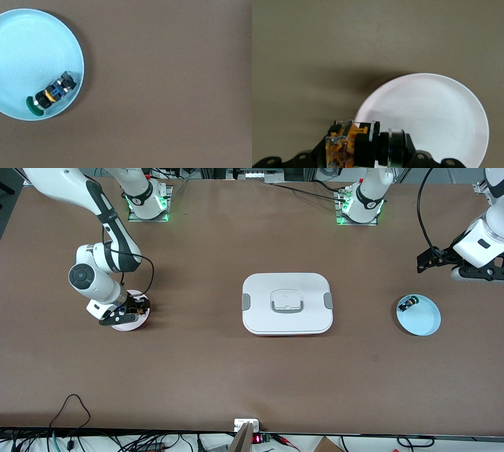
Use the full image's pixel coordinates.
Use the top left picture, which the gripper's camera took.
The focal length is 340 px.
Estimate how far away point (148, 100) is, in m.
0.56
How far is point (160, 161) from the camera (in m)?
0.58
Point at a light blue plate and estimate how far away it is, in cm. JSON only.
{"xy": [17, 52], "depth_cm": 56.1}
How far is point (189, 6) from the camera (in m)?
0.54
